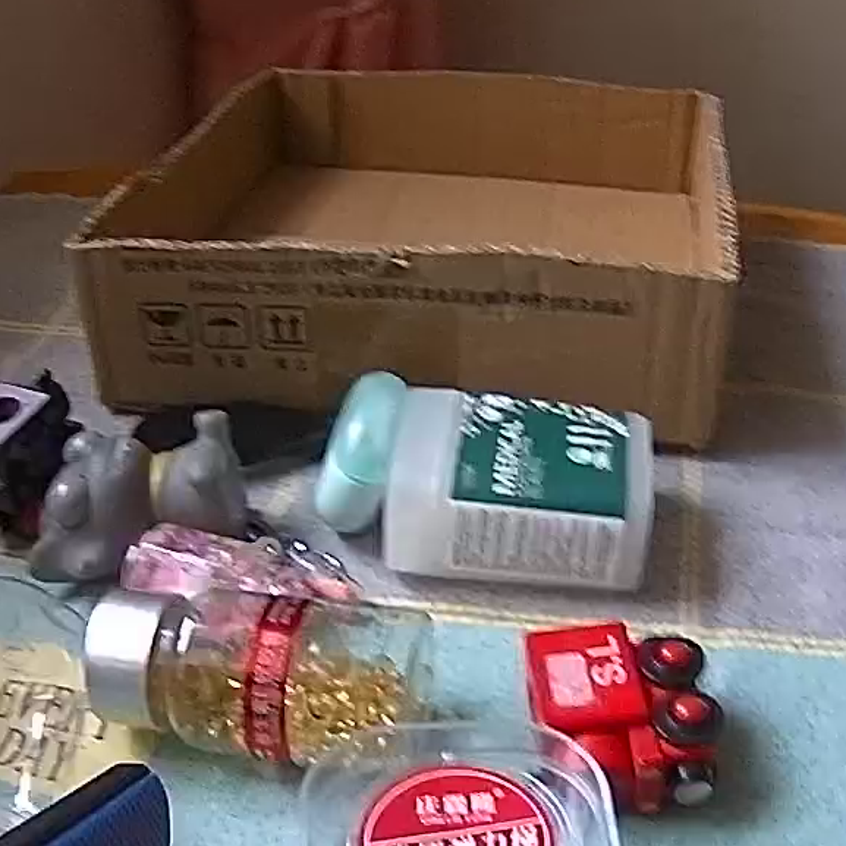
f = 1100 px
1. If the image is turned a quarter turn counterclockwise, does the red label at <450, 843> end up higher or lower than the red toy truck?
lower
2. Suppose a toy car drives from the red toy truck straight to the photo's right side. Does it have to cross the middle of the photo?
no
